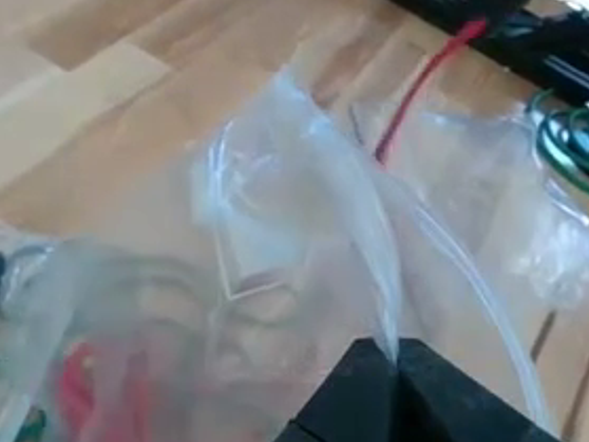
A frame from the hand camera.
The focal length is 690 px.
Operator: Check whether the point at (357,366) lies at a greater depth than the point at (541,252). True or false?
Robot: False.
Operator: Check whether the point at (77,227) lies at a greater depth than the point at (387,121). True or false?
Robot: False.
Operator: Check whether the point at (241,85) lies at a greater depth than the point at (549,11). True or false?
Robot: False.
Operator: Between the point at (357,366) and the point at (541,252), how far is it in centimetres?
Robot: ~37.0 centimetres.
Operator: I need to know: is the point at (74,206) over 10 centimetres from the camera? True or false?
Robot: True.
